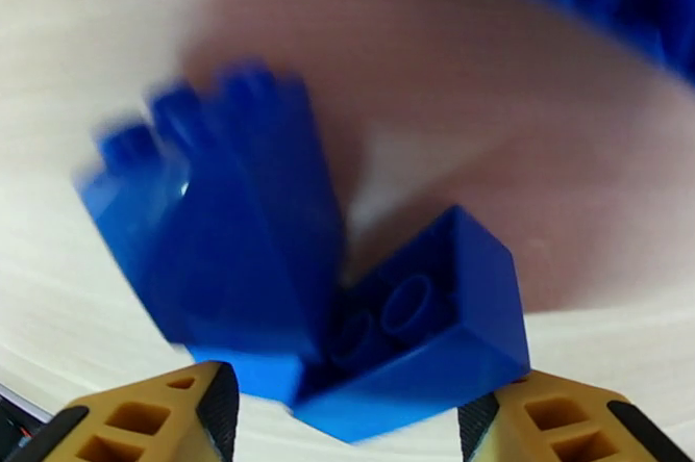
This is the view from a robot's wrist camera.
The separation between the fingertips and the blue brick at [429, 337] measures 3.6 cm.
